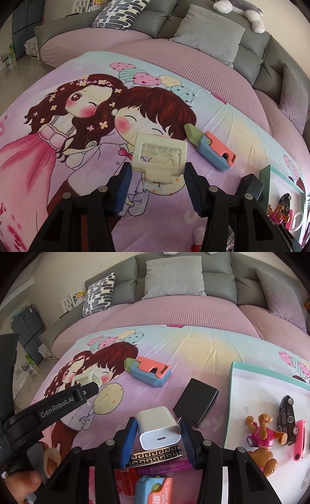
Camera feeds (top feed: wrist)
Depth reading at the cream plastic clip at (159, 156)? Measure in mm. Depth: 120 millimeters.
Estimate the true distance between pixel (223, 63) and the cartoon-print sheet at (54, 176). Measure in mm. Approximately 823 millimeters.
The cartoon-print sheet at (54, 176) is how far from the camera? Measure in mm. The cartoon-print sheet at (54, 176) sits about 114 millimeters away.
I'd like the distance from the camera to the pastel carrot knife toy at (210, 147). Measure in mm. 177 millimeters.
